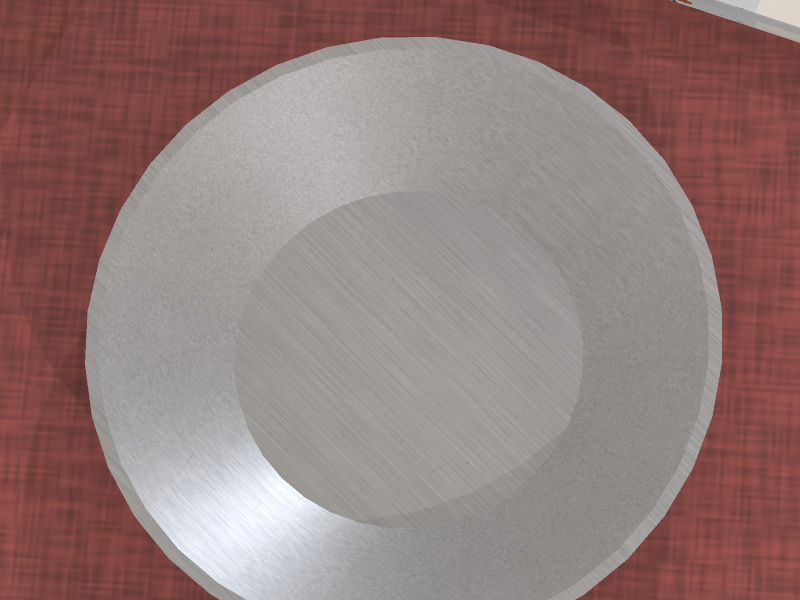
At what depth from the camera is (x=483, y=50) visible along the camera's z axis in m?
0.808

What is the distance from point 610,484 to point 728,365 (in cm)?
4.3

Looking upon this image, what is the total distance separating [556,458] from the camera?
79.6cm

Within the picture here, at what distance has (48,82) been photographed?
0.839 meters

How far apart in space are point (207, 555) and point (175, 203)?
0.275 ft

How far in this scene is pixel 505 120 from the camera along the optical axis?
0.810m

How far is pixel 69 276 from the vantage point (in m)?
0.825

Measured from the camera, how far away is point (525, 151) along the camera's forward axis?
810 millimetres

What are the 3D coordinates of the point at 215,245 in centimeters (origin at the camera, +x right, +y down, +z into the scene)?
(-4.3, -1.3, 81.2)

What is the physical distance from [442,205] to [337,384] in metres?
0.049

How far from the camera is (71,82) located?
0.838 metres

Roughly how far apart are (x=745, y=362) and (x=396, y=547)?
3.58 inches

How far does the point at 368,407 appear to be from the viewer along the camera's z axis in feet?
2.640

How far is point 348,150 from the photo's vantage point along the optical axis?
81.7 centimetres

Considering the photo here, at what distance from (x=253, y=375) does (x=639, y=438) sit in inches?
3.60

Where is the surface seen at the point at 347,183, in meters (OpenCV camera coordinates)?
(-0.012, -0.027, 0.818)

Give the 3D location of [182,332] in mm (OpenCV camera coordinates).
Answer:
(-50, 7, 807)

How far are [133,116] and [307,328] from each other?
0.069m
